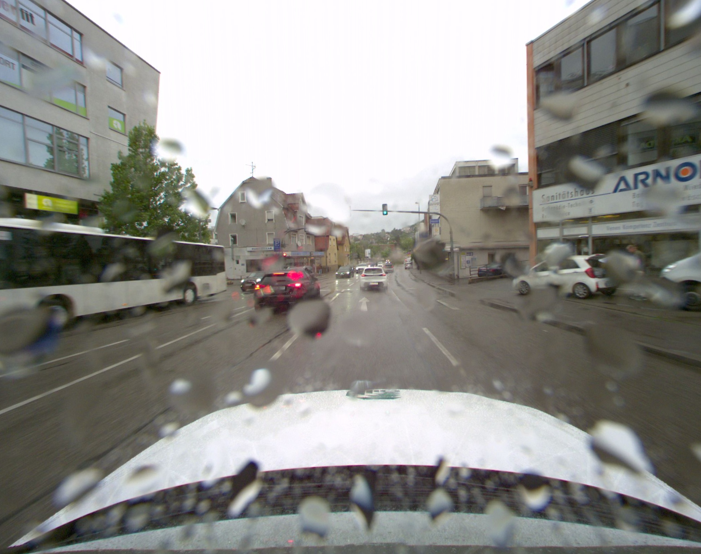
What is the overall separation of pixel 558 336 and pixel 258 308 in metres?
8.57

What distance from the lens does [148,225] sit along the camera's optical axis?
23.5 m

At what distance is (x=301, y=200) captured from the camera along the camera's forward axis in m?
49.4

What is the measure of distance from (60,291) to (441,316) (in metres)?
10.6

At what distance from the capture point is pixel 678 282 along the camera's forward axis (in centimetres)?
822

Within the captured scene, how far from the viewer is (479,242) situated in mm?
34967

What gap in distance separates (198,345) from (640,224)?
14.7 m

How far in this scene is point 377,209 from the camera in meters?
29.4

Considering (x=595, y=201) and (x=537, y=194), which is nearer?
(x=595, y=201)

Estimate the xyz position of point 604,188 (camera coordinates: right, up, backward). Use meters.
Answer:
(9.90, 3.38, -12.12)

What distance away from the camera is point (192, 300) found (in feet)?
50.6

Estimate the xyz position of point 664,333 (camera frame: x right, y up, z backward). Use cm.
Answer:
(593, -105, -591)

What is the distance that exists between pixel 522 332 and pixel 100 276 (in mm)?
13194

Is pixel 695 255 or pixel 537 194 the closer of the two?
pixel 695 255

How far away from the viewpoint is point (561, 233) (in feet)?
46.0

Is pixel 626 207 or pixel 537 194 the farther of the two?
pixel 537 194

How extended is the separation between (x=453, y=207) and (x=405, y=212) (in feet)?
30.2

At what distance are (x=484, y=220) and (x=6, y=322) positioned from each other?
3581 centimetres

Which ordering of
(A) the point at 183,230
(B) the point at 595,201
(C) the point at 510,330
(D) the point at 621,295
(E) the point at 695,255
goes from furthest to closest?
(A) the point at 183,230, (B) the point at 595,201, (D) the point at 621,295, (E) the point at 695,255, (C) the point at 510,330

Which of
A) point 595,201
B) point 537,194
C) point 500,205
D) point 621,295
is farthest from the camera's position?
point 500,205

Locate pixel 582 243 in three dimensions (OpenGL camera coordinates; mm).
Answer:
(10847, 1522, -14682)

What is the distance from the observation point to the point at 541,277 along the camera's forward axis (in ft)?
40.4

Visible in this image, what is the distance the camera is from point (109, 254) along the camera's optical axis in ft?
39.9
